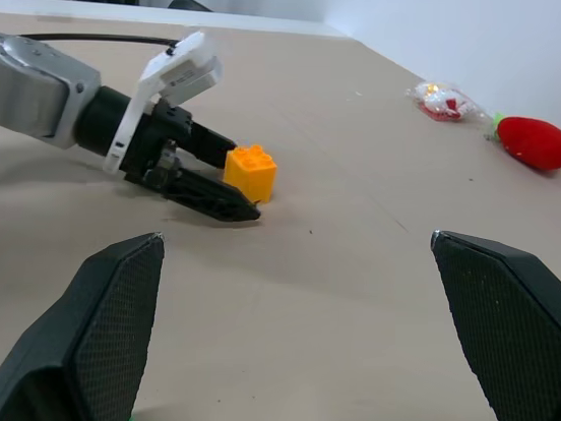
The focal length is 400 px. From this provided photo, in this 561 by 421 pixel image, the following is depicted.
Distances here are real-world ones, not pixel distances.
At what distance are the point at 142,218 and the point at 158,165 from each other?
0.040 m

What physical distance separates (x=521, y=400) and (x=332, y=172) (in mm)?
346

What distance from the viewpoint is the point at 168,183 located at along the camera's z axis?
0.940ft

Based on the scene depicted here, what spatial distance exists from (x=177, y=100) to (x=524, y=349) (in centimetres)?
27.5

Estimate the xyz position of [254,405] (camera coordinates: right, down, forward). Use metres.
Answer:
(-0.013, 0.097, 0.204)

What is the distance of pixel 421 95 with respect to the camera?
64.1 cm

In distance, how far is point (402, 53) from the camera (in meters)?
0.780

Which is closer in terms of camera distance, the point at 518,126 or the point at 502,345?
the point at 502,345

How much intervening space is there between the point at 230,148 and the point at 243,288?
0.134 metres

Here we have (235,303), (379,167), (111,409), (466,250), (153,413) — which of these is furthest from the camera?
(379,167)

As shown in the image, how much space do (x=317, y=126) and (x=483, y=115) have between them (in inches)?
12.91

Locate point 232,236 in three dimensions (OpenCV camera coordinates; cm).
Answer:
(-3.5, 1.9, 29.8)

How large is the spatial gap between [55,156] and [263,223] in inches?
6.95

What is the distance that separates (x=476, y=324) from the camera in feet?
0.279

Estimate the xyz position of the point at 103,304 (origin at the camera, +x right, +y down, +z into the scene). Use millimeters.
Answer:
(-29, 15, 65)

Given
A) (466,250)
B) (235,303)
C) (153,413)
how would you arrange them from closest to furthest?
(466,250)
(153,413)
(235,303)

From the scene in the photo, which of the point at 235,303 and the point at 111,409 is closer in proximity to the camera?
the point at 111,409

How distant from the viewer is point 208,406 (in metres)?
0.198

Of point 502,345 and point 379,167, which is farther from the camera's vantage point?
point 379,167

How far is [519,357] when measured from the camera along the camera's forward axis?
72 mm

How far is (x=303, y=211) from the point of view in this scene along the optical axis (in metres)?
0.345

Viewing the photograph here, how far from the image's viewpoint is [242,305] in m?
0.252

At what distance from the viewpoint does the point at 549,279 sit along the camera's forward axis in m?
0.073
